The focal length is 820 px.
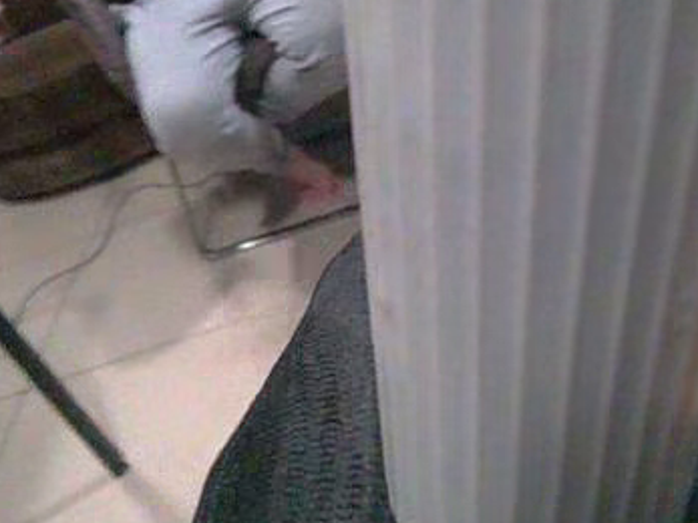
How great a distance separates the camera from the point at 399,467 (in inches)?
2.29

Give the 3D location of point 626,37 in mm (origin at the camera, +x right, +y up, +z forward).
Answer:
(16, 13, 46)

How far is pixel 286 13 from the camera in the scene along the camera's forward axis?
1.280m

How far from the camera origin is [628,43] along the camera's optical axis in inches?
1.80

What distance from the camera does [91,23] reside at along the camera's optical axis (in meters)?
1.371

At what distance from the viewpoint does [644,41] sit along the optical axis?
0.045 meters

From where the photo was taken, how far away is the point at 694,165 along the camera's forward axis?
0.052 metres

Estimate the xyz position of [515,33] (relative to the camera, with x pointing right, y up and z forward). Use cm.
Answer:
(1.0, 1.4, 4.8)

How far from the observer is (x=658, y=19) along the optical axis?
4.4 cm

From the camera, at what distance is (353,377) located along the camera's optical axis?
6.4cm

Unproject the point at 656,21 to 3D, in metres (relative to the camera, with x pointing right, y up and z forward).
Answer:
(0.018, 0.014, 0.045)

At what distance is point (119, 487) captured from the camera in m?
1.204
